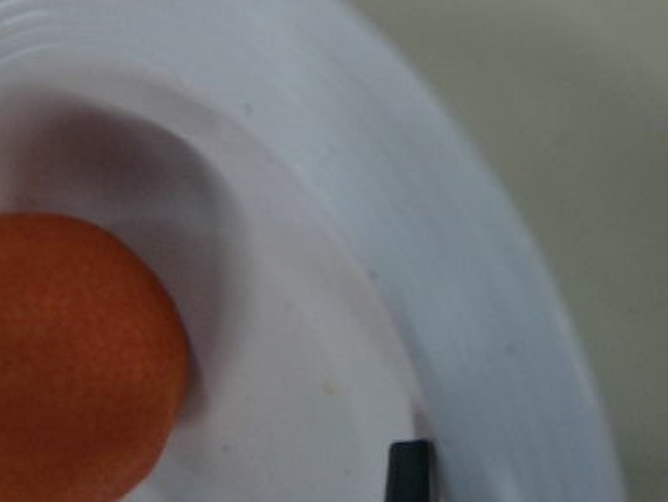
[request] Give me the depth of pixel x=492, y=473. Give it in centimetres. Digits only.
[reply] 12.3
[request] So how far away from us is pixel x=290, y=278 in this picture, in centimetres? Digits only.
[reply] 17.7
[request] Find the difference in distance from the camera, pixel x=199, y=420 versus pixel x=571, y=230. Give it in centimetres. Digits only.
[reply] 6.2
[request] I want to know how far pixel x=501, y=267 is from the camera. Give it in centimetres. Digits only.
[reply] 11.5
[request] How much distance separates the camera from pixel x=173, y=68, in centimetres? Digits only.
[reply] 14.4
